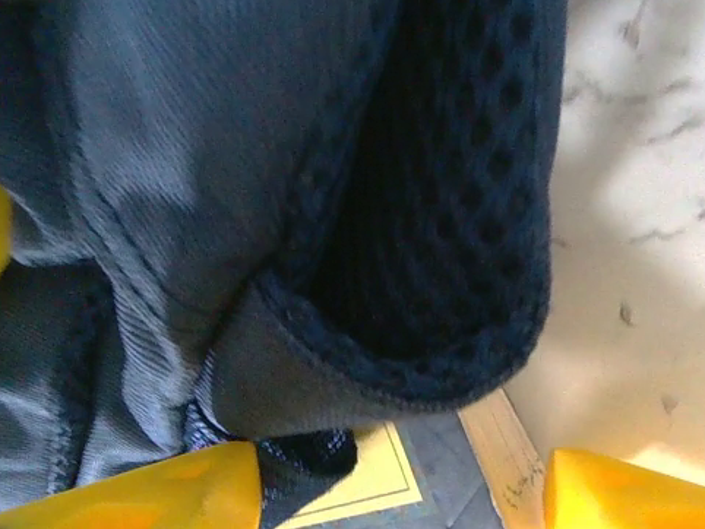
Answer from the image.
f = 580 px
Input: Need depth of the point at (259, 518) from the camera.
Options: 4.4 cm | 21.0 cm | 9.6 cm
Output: 9.6 cm
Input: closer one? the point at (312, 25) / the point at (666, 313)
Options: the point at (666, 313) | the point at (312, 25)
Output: the point at (312, 25)
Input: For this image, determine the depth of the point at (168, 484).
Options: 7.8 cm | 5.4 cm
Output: 7.8 cm
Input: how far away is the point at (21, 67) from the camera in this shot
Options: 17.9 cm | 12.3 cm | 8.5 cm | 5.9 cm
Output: 8.5 cm
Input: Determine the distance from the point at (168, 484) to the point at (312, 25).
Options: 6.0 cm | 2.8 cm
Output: 6.0 cm
